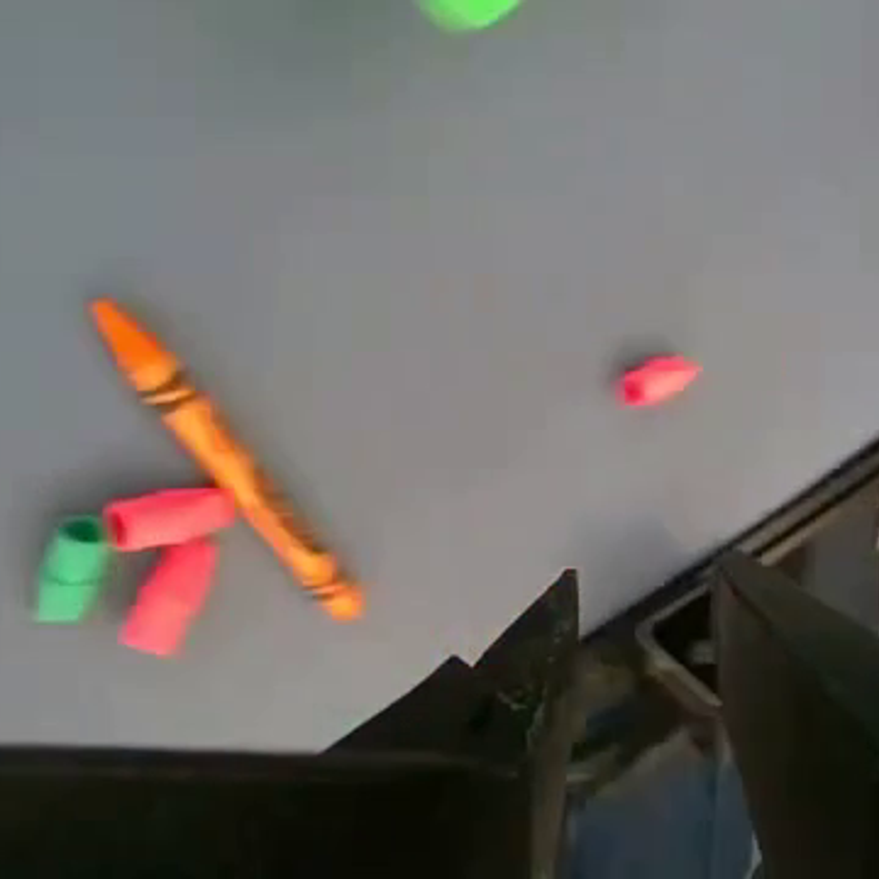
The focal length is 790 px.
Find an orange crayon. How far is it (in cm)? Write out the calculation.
Position in the image: (225, 460)
Opposite edges: (93, 300), (358, 616)
Size in the image = sqrt((358 - 93)^2 + (616 - 300)^2) = 412 px
Physical size ≈ 9.3 cm
Depth = focal length * physical size / size in the image = 790 * 9.3 / 412 = 17.8 cm
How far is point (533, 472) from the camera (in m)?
0.228
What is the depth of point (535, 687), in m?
0.066
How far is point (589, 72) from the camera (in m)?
0.196
